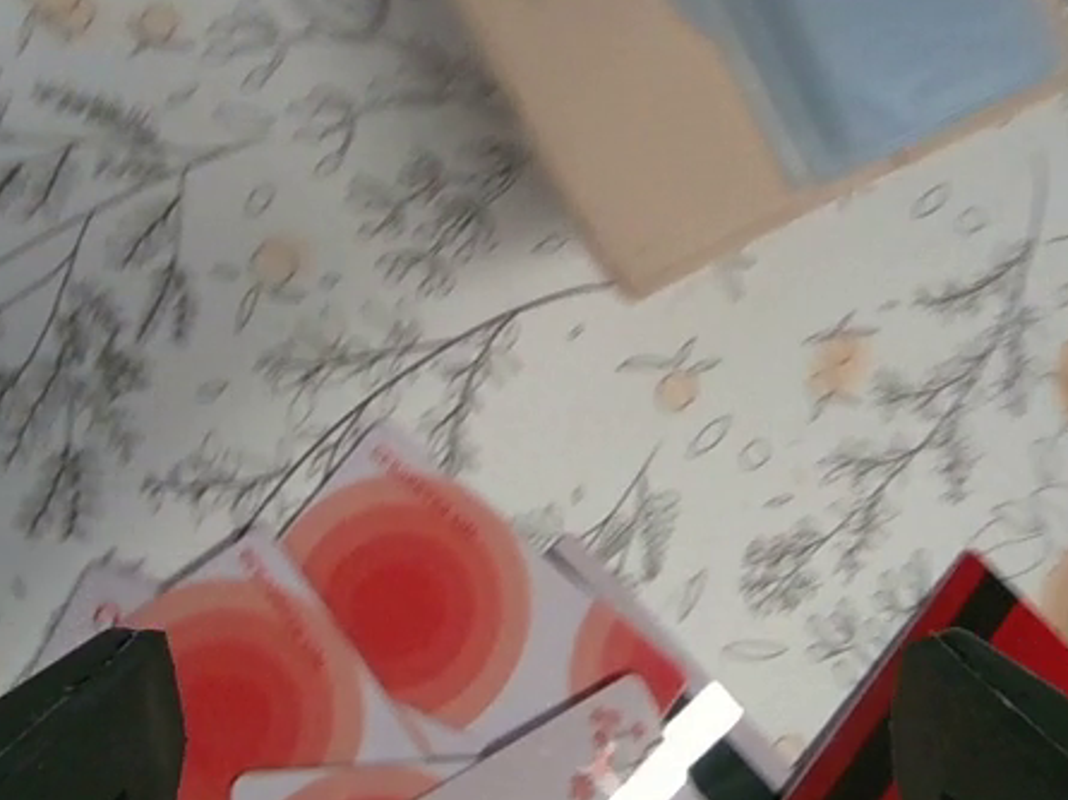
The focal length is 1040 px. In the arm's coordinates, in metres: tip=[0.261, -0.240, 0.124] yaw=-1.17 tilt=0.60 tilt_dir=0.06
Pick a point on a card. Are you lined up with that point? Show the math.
Card: pixel (486, 640)
Spot straight below the gripper: (413, 553)
Error right in the image ≈ 0.014 m
Error up in the image ≈ -0.018 m
Image right, in the arm's axes = (cos(yaw), sin(yaw)) = (cos(-1.17), sin(-1.17)) = (0.390, -0.921)
Image up, in the arm's axes = (-sin(yaw), cos(yaw)) = (0.921, 0.390)
Move = error right × image right + error up × image up = 0.014 × (0.390, -0.921) + (-0.018) × (0.921, 0.390) = (-0.011, -0.020) m
New position = tip + move = (0.261, -0.240) + (-0.011, -0.020) = (0.250, -0.260) m
Length of the move = √((-0.011)² + (-0.020)²) = 0.023 m
Lined up (within 0.02 m)? 0.023 ≥ 0.02, so no
